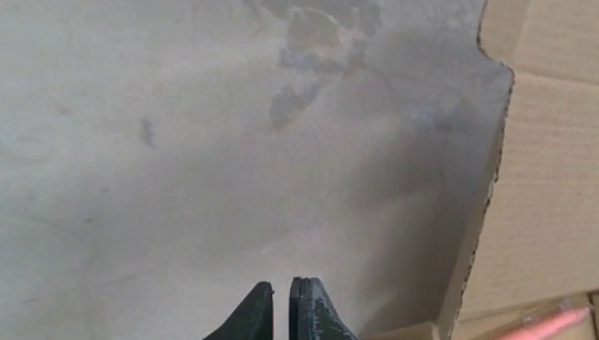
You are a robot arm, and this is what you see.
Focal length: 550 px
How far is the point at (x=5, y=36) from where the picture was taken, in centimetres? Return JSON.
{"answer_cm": 18.7}
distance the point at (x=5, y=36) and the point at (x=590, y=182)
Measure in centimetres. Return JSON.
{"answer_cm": 21.7}
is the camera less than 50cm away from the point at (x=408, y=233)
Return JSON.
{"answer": true}
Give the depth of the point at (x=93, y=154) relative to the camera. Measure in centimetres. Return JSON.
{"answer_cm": 19.4}
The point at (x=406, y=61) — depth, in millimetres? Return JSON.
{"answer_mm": 282}
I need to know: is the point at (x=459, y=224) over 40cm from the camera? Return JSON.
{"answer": false}
